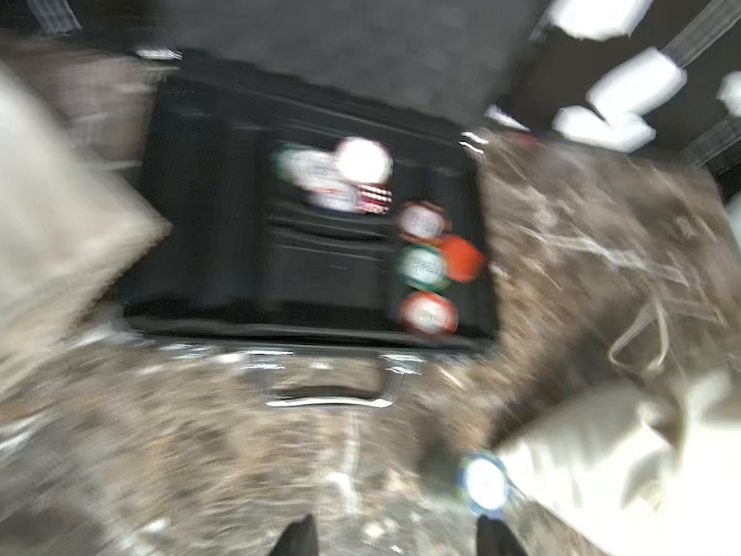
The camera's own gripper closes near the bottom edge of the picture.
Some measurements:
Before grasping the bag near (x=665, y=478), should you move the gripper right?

yes

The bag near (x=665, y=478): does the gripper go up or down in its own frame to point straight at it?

It's down in the gripper's frame.

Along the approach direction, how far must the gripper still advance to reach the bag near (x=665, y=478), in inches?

5.4 in ahead.

